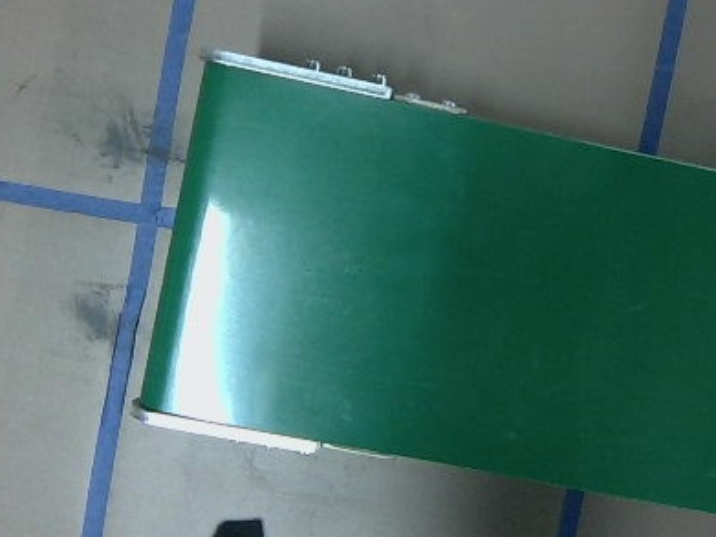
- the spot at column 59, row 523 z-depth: 46.0 centimetres
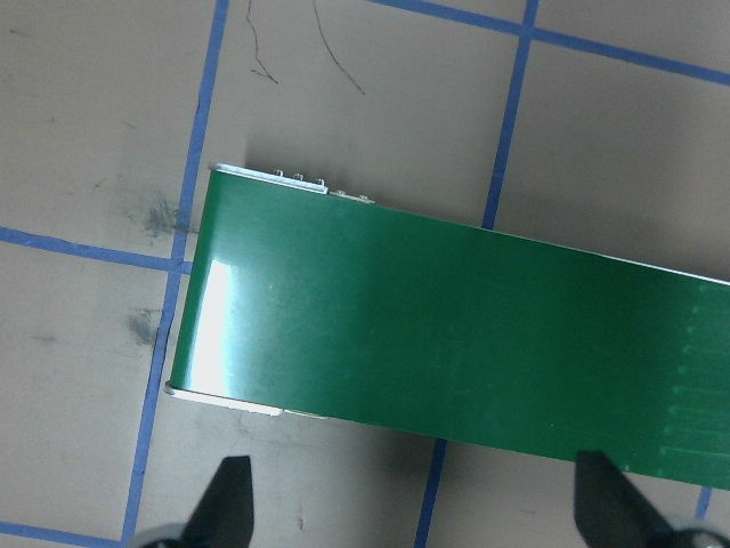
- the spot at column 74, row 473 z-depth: 42.8 centimetres
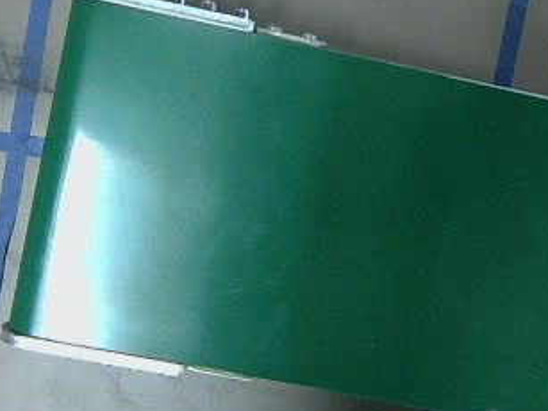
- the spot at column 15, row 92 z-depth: 43.1 centimetres
